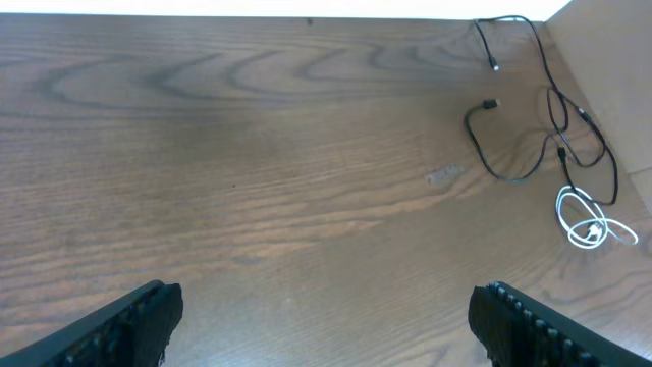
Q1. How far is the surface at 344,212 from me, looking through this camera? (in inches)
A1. 17.6

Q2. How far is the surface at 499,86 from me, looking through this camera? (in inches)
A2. 26.0

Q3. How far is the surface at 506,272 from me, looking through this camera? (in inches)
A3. 20.2

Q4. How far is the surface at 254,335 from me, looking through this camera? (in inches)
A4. 14.1

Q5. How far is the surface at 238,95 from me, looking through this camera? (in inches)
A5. 17.6

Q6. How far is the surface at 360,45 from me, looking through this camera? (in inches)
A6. 22.0

